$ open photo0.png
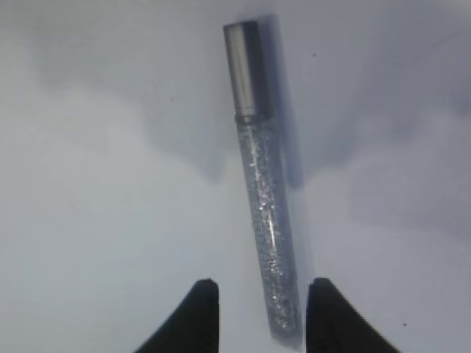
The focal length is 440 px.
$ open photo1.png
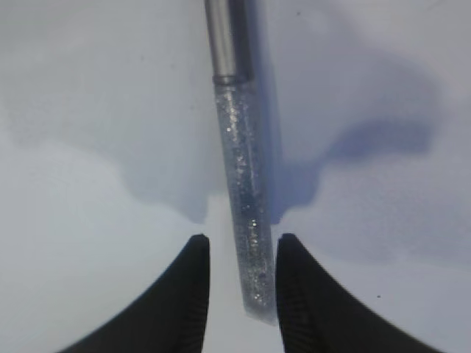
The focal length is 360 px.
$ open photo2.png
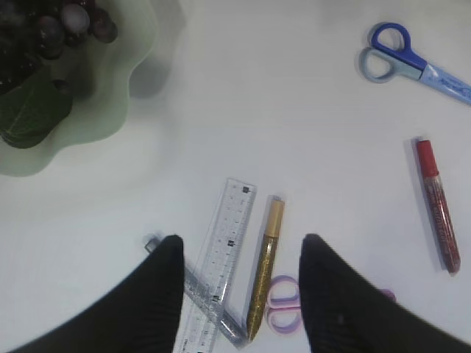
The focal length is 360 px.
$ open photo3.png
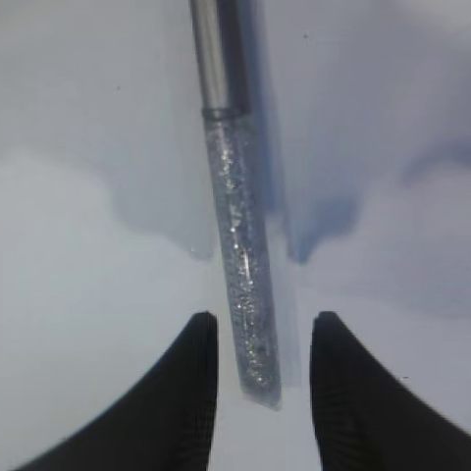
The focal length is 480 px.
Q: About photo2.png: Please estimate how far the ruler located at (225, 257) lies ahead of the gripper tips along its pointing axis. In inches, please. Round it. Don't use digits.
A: Seven inches.
